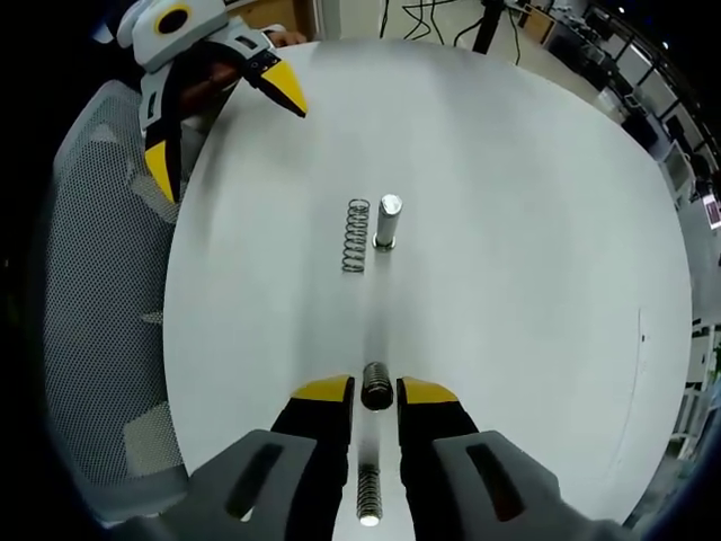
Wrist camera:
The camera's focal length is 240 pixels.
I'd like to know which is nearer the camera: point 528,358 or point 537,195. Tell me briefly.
Point 528,358 is nearer.

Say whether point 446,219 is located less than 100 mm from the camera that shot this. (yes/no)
No.

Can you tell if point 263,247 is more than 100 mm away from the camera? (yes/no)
Yes.

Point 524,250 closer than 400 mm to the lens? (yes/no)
Yes.

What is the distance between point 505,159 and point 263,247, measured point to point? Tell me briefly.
Best guess: 240 mm.

